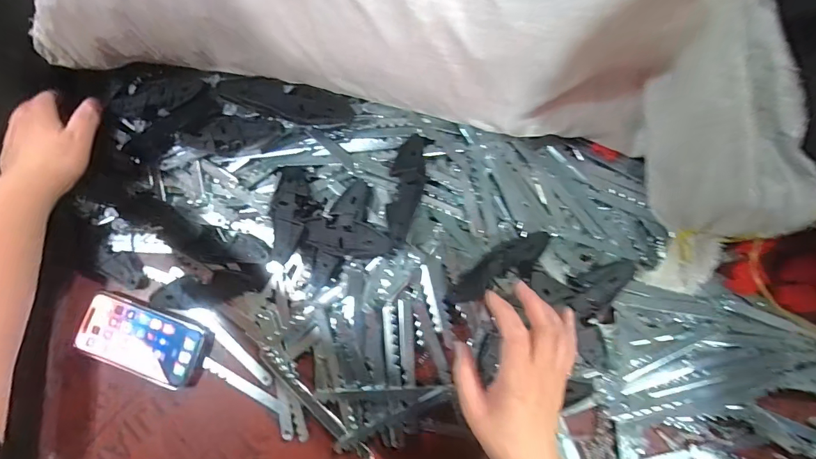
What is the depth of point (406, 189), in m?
0.428
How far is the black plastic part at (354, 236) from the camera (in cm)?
42.5
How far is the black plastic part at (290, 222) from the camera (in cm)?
45.0
